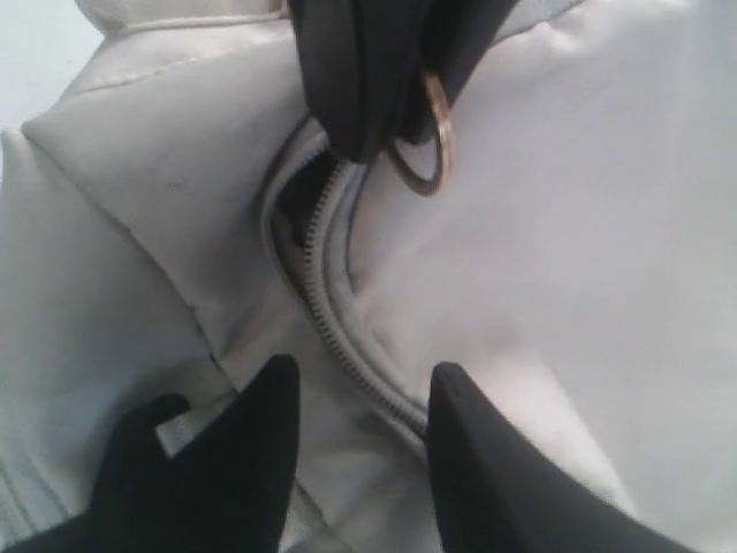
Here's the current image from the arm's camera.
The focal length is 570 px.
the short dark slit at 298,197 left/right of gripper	left
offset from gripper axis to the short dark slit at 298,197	0.6 inches to the left and 1.5 inches up
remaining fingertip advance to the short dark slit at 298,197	1.1 inches
